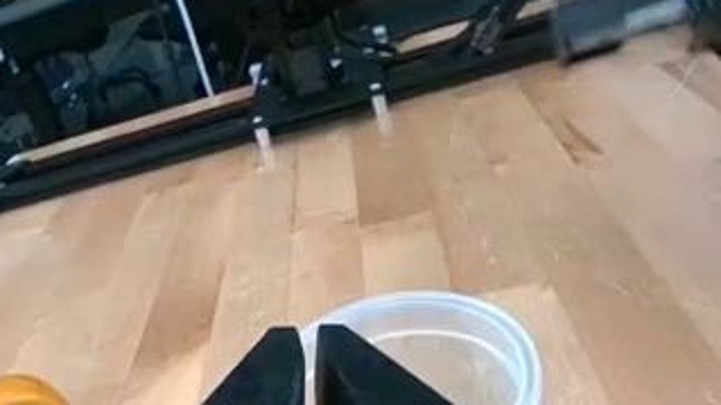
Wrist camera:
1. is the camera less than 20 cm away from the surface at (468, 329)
No
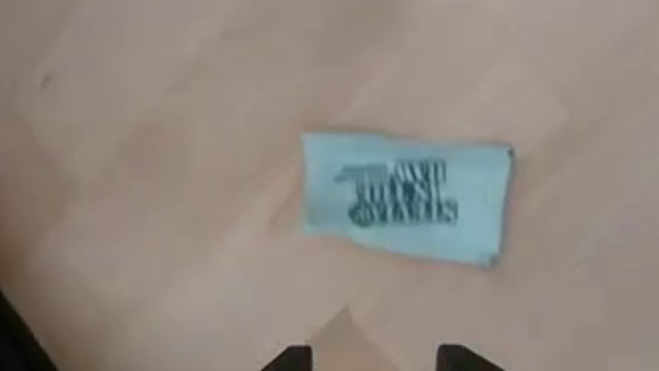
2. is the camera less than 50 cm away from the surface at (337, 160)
Yes
